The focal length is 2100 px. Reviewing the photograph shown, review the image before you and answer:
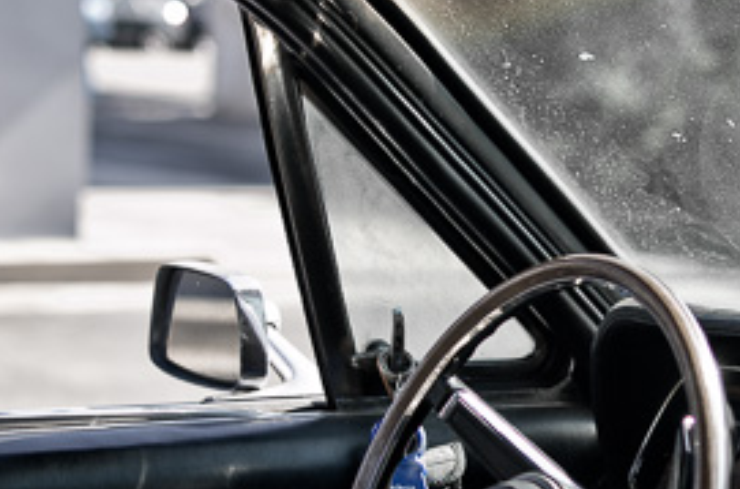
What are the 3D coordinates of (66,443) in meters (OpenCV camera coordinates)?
(-0.42, 0.27, 2.91)

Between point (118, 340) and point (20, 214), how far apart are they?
2.75 metres

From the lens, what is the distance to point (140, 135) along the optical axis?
73.2 feet

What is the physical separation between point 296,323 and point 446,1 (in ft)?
1.80

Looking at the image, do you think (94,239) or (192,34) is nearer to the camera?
(94,239)

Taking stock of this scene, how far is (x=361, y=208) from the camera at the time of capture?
326 cm

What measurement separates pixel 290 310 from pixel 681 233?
618mm

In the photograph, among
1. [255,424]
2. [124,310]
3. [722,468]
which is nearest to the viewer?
[722,468]

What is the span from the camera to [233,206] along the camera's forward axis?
51.2ft

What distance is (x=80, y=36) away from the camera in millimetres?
12386

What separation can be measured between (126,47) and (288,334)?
32.5 meters

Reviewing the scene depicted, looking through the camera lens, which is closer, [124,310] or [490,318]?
[490,318]

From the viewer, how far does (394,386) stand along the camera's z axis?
127 inches

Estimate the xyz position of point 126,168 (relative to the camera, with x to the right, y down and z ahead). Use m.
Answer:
(-2.11, -0.66, 18.52)

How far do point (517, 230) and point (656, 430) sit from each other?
0.44m

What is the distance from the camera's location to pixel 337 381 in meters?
3.24

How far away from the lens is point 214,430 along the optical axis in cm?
304

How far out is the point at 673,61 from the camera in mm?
3161

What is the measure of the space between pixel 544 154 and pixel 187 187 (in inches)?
538

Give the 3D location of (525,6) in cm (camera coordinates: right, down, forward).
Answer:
(23, -36, 316)

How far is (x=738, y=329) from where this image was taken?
3.03 metres

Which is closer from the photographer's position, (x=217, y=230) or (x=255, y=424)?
(x=255, y=424)

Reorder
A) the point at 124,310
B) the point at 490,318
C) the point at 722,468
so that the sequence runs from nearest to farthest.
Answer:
the point at 722,468, the point at 490,318, the point at 124,310
